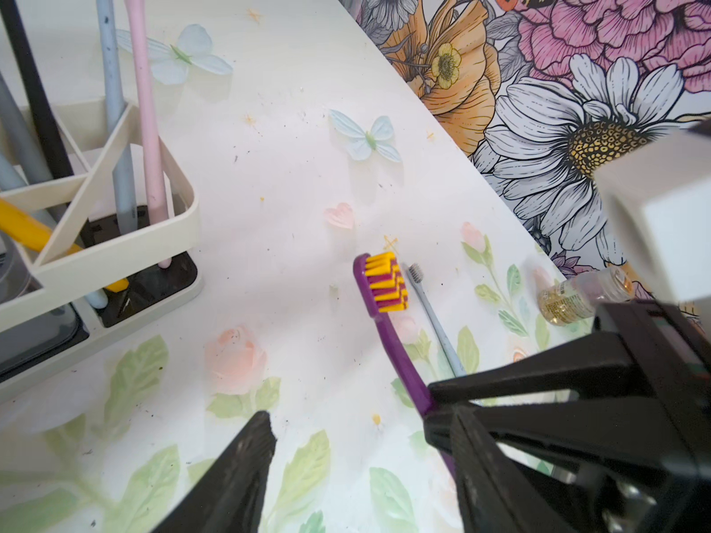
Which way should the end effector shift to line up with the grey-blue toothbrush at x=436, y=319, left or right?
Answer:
It's right for the grey-blue toothbrush at x=436, y=319.
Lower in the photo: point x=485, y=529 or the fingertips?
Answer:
Point x=485, y=529 is lower in the photo.
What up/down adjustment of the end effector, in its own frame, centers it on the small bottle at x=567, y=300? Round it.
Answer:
It's 13 centimetres down.
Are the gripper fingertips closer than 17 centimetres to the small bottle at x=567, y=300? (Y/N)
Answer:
N
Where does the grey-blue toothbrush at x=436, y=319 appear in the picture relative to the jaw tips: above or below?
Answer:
The grey-blue toothbrush at x=436, y=319 appears above the jaw tips in the picture.
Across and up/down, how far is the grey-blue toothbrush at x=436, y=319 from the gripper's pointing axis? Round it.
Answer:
You'd move 8 centimetres right and 12 centimetres down.
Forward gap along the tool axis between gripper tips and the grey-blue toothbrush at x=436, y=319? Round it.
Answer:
That'd be 21 centimetres.
